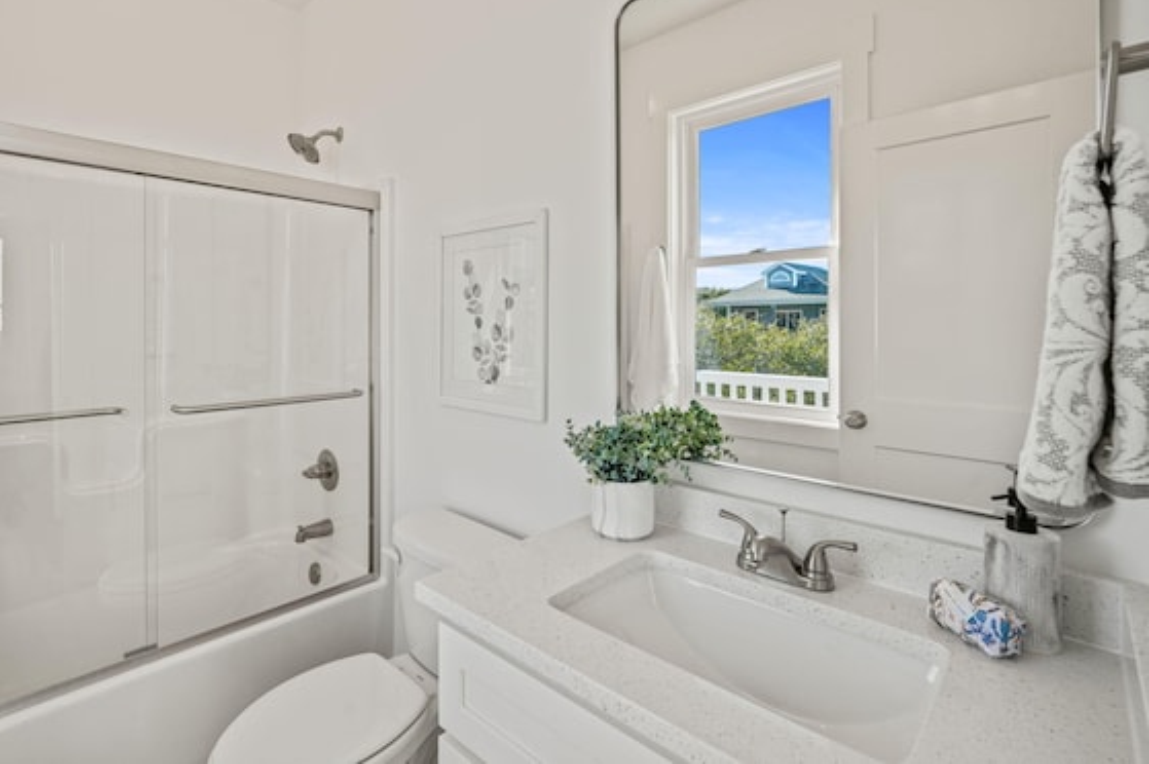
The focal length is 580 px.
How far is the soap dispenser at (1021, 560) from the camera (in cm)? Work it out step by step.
Edge pixels: (1023, 504), (1023, 649)
Actual size ≈ 18.2 cm
Apparent size = 649 − 504 = 145 px
Distance = focal length × actual size ÷ apparent size = 580 × 18.2 ÷ 145 = 72.8 cm
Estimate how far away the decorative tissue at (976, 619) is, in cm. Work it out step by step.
Edge pixels: (928, 594), (1023, 644)
Actual size ≈ 13.5 cm
Apparent size = √((1023 − 928)² + (644 − 594)²) = 107 px
Distance = focal length × actual size ÷ apparent size = 580 × 13.5 ÷ 107 = 73.2 cm
